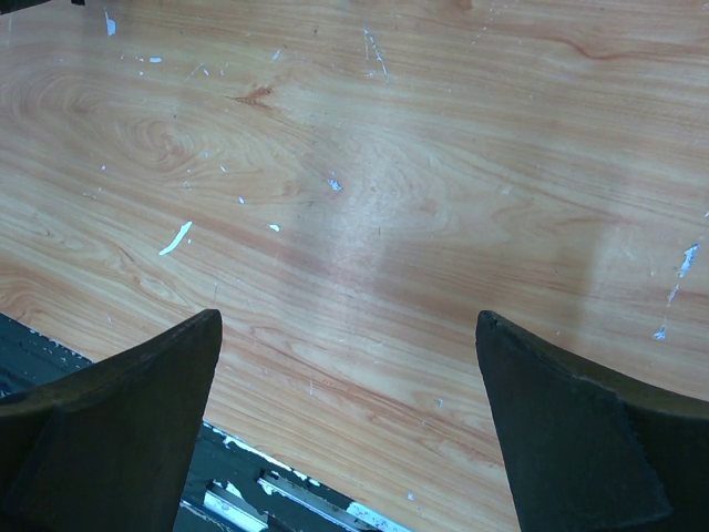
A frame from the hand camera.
depth at point (550,432) - 95 mm.
depth at point (456,53) - 193 mm.
depth at point (516,371) - 114 mm.
depth at point (398,228) - 214 mm.
depth at point (599,261) - 184 mm.
depth at point (238,316) - 256 mm.
depth of point (627,329) - 183 mm.
est. distance point (550,432) to point (516,371) - 21 mm.
